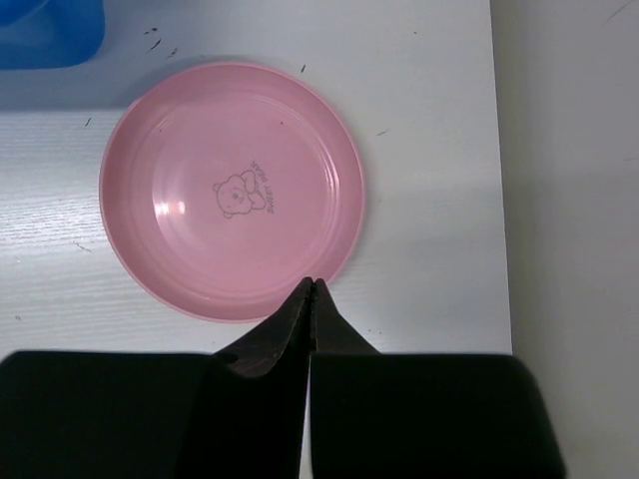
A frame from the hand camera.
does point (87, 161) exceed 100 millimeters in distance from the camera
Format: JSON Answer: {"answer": true}
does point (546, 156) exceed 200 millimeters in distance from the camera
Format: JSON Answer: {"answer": true}
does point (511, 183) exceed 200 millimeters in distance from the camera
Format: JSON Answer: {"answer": true}
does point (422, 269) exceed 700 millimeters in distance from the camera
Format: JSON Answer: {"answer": false}
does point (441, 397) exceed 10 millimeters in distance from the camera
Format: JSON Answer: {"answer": true}
